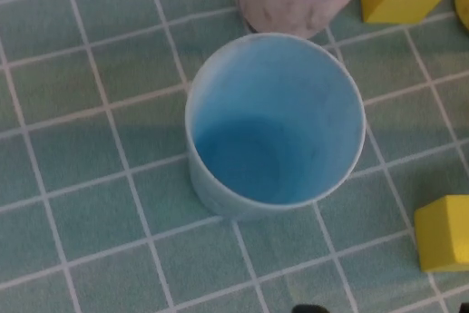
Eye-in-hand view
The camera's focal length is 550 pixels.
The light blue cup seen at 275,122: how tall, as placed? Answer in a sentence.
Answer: It stands 84 mm high.
